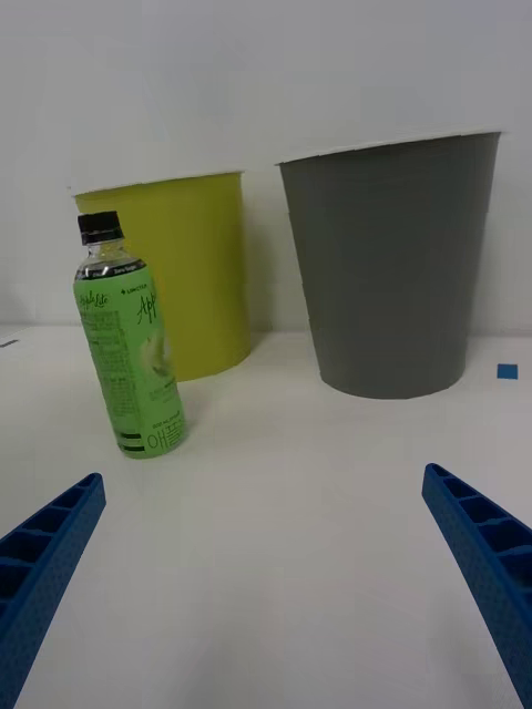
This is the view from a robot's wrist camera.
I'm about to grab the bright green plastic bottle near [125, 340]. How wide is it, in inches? 2.4 in.
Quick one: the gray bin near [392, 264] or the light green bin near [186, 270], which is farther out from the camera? The light green bin.
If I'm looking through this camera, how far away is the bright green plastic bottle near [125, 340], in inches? 13.4 in.
